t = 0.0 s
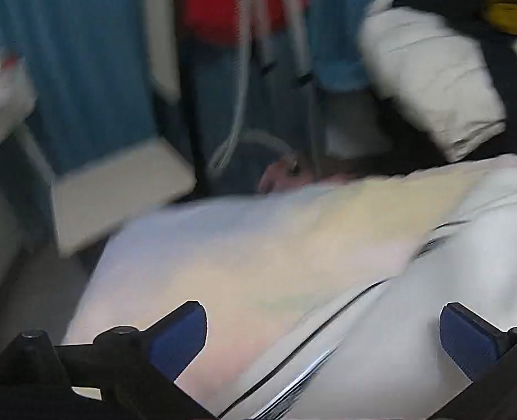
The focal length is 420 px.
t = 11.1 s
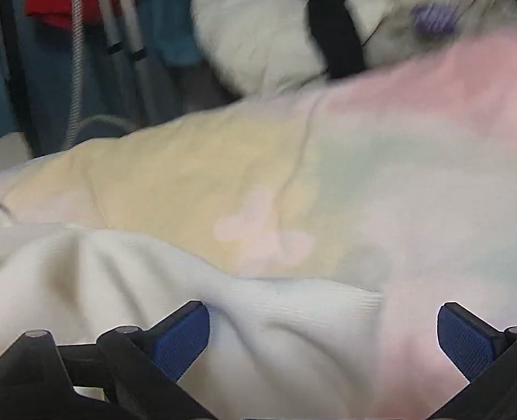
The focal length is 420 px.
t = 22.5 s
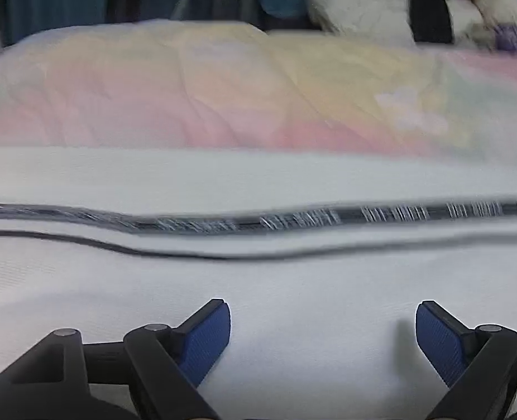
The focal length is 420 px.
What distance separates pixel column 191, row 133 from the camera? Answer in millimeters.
301 mm.
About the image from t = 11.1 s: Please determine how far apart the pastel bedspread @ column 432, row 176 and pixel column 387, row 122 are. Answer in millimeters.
~76 mm
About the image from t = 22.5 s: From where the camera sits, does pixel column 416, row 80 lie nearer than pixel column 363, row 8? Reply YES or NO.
YES.
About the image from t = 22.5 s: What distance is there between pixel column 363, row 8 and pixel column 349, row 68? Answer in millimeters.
Around 591 mm, point to point.
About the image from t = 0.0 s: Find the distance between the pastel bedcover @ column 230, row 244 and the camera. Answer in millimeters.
Roughly 416 mm from the viewpoint.
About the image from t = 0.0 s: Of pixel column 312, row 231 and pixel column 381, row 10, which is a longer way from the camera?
Pixel column 381, row 10 is deeper.
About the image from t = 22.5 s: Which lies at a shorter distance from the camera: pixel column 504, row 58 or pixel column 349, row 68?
The nearer one is pixel column 349, row 68.
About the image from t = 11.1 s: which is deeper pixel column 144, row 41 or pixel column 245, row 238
Pixel column 144, row 41 sits farther back.
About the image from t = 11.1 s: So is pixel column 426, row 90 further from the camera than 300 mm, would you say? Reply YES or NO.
YES.
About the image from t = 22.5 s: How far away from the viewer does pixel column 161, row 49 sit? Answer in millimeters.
Maybe 394 mm.
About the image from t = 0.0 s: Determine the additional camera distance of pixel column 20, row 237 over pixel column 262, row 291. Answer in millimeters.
The gap is 1327 mm.
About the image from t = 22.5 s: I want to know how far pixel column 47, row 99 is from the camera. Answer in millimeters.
The camera is 323 mm from pixel column 47, row 99.
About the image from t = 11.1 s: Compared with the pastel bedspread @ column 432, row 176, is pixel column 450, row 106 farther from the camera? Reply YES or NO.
YES.
